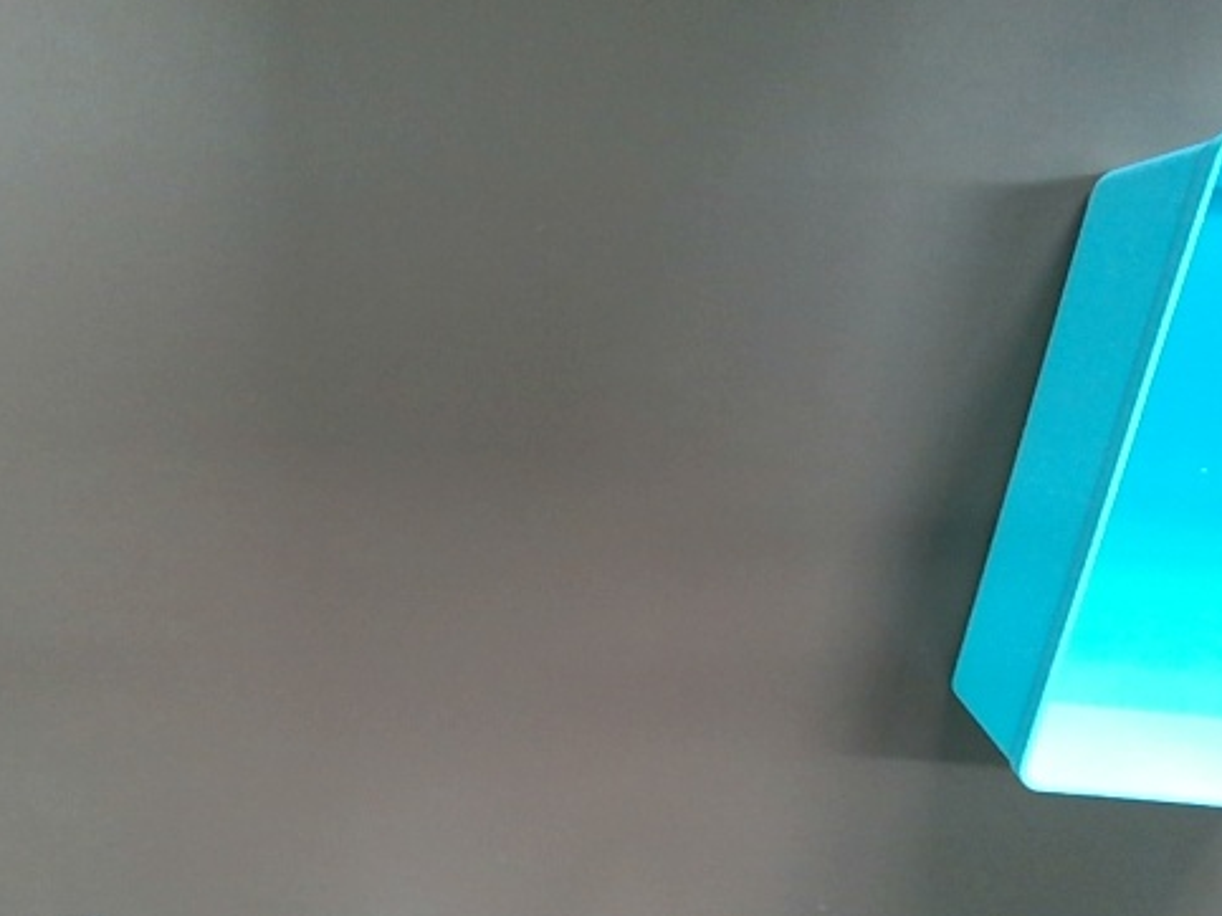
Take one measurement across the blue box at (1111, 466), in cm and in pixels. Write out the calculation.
Actual size ≈ 31.9 cm
Edges: (1111, 173), (1111, 795)
Size in pixels = 795 - 173 = 622 px
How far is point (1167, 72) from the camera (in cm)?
49.2
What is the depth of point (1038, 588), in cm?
50.8
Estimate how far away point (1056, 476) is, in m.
0.51
